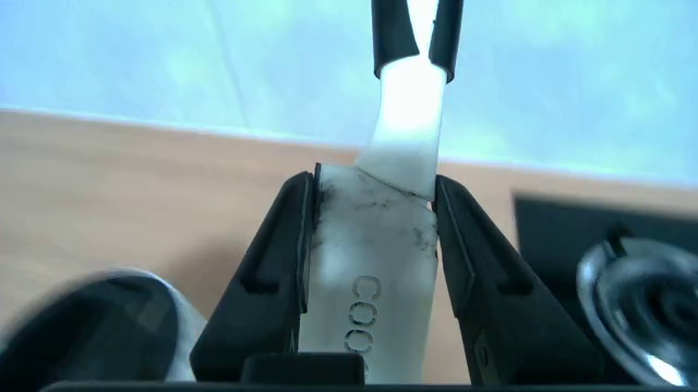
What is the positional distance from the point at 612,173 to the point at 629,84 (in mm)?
166

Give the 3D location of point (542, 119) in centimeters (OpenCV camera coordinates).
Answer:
(29.9, -11.6, 53.9)

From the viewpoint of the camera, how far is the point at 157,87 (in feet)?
2.264

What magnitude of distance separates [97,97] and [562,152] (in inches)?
35.99

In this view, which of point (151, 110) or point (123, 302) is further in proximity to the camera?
point (151, 110)

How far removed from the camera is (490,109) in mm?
549

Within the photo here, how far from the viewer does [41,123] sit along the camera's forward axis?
859 mm

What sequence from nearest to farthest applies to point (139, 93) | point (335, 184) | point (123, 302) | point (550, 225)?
point (335, 184), point (123, 302), point (550, 225), point (139, 93)

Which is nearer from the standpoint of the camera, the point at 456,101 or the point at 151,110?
the point at 456,101

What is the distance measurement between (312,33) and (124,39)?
35.6 cm

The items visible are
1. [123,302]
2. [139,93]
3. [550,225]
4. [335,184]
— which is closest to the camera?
[335,184]

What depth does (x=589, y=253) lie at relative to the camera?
0.500 metres

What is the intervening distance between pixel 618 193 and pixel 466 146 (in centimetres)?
25.7

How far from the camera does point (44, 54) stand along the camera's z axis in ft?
2.319

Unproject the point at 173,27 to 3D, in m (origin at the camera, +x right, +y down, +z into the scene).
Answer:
(-0.284, -0.277, 0.583)

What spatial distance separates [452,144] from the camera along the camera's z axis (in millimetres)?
612

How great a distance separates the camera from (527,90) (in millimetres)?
514

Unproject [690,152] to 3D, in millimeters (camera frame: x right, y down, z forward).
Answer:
(512, -63, 522)

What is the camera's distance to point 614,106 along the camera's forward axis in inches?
19.65

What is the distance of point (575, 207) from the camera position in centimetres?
56.2

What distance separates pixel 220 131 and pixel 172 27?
0.210 metres

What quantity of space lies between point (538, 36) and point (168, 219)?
620 millimetres
